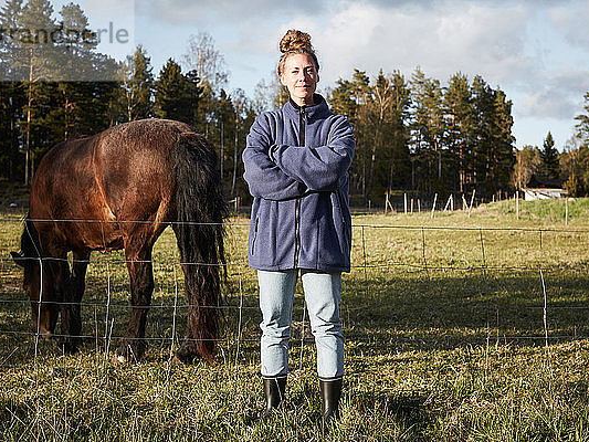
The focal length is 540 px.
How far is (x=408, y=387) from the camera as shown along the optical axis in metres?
3.41

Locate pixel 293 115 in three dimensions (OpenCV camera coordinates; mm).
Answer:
(-6, -549, 2795)

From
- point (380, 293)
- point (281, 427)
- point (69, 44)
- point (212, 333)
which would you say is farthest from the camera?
point (69, 44)

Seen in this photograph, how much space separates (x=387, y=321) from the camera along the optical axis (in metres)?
5.82

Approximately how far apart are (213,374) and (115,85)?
3263 centimetres

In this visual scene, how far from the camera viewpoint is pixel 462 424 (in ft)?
8.80

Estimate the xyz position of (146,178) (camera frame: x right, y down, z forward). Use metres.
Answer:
(-1.19, -0.34, 4.34)

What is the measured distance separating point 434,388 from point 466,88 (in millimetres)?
50204

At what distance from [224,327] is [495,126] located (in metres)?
54.1

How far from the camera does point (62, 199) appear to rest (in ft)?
16.5

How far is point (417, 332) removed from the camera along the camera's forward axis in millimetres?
5344

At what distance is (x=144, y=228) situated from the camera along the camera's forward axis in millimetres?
4371

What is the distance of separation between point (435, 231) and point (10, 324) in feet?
44.7

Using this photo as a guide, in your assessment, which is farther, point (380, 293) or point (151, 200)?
point (380, 293)

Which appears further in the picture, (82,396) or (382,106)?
(382,106)

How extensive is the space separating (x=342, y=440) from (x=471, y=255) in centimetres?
1011

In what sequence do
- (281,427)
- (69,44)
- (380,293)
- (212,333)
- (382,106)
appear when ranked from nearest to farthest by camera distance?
(281,427)
(212,333)
(380,293)
(69,44)
(382,106)

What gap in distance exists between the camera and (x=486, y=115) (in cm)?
5339

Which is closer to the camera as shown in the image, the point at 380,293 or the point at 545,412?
the point at 545,412

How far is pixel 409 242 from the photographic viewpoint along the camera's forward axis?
1419cm

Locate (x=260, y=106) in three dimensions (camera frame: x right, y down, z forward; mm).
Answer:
(-2315, -7739, 36367)

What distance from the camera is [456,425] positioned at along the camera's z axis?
2.70 m

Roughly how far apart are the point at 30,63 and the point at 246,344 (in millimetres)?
34990
